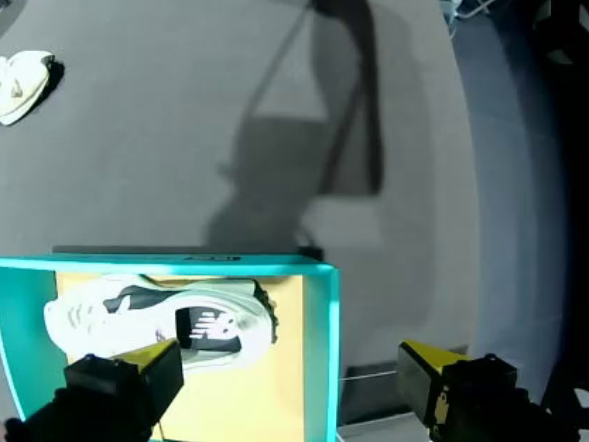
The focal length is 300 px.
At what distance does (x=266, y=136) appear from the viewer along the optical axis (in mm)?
378

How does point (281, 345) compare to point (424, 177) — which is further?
point (424, 177)

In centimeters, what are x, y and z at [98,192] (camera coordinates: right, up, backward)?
(-26.8, 4.2, -34.5)

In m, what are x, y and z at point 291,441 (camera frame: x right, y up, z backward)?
(-0.007, -0.317, -0.347)

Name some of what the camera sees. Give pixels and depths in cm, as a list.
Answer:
- white shoe (157, 317): 25.0 cm

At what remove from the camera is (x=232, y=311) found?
264 mm

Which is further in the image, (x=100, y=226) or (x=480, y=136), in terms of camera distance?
(x=480, y=136)

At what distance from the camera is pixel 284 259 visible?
0.294 m

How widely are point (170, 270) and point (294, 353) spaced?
0.219 metres

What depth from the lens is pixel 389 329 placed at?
1.261ft

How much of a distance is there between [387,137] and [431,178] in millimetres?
89

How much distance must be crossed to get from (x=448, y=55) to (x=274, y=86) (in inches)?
12.87

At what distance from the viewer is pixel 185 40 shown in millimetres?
371

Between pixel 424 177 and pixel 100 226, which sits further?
pixel 424 177

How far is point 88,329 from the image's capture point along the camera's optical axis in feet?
0.839

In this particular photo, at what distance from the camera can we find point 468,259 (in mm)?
407

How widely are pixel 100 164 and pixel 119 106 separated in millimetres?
87

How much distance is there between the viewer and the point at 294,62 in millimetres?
389
